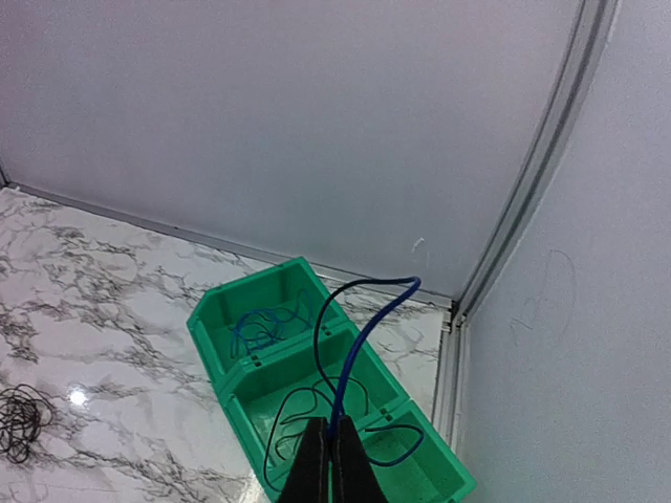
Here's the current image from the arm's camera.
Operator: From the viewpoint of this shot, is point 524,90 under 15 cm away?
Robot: No
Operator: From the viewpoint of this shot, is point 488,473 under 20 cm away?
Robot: No
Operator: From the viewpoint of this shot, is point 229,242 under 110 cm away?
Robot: Yes
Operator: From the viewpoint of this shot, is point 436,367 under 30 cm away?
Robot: No
